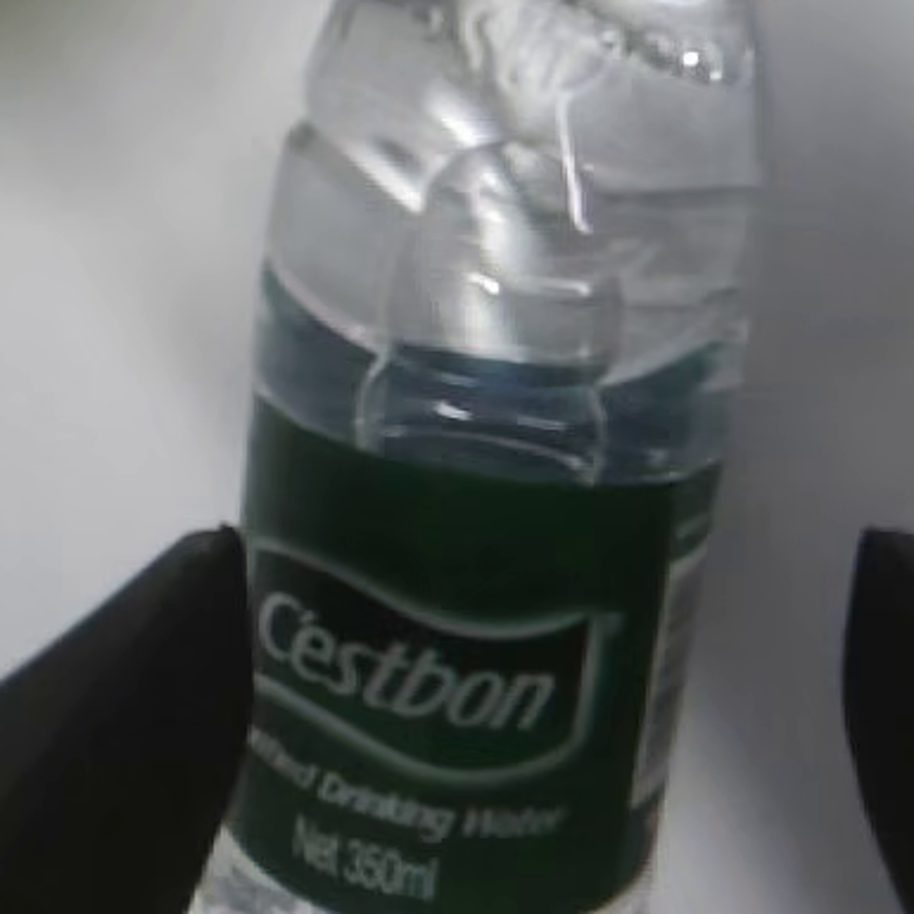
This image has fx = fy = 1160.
Relative to the gripper's current aim, how far over and up or down is the bottle located at (499, 357) (millimeters)? Positive means left and up.
5, 28
How deep is the bottle located at (499, 357) relative to the fingertips, in the gripper's pointing direction (millimeters)?
10
